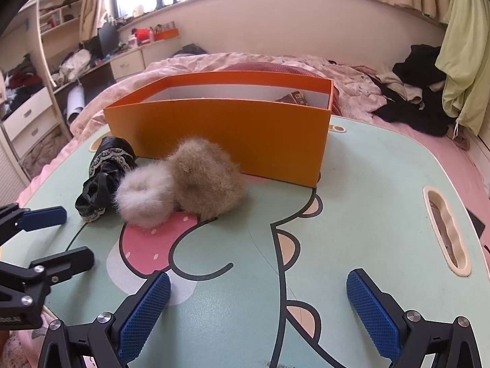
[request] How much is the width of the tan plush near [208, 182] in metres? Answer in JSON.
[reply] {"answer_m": 0.046}
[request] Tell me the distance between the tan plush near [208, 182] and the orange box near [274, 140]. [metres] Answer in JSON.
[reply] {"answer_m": 0.057}
